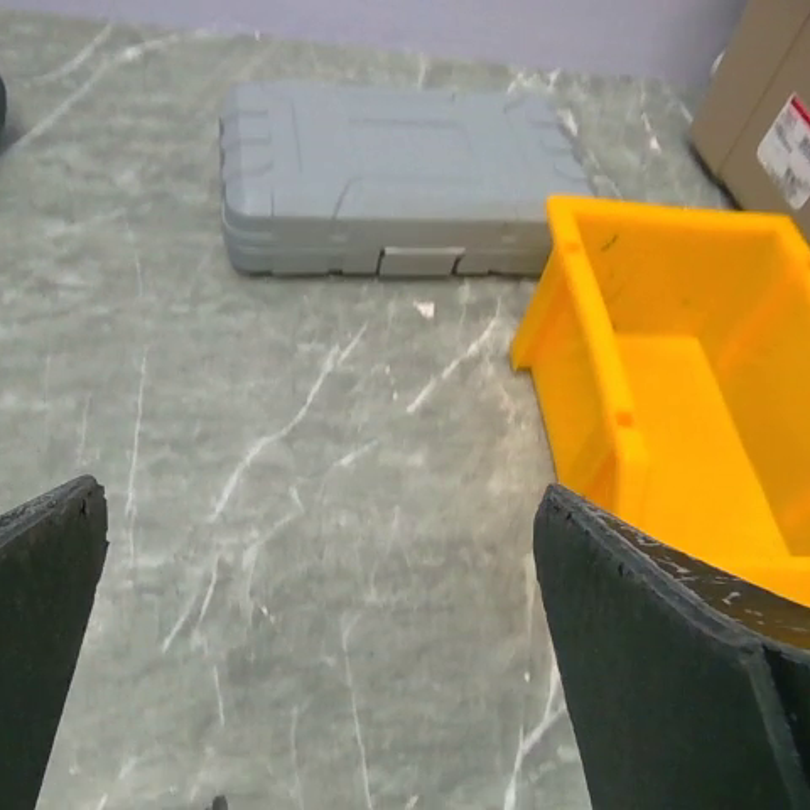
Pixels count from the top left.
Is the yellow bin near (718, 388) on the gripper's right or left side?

Right

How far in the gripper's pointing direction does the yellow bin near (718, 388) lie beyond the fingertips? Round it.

16 cm

